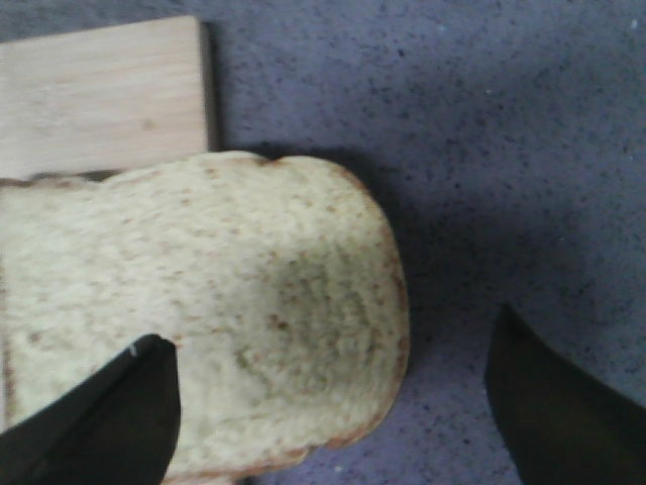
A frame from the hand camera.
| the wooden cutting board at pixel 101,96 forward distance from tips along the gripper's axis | 4.5 in. |
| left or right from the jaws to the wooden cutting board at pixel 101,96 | Left. |
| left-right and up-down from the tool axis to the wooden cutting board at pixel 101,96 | 3.7 in left, 2.0 in up. |
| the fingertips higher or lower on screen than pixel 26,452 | Higher. |
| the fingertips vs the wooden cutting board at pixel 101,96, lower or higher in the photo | Lower. |
